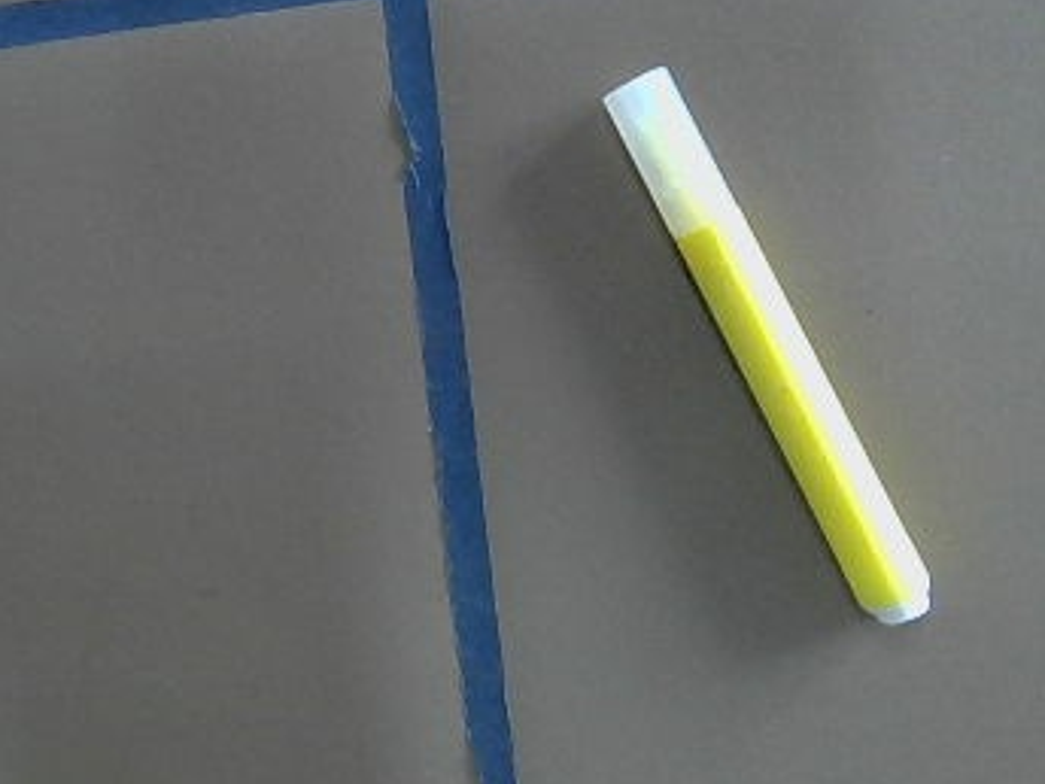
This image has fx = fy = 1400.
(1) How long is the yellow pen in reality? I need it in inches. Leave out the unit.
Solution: 5.2
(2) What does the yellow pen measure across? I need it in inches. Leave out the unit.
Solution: 0.6
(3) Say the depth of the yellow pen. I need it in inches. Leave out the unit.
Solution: 12.1
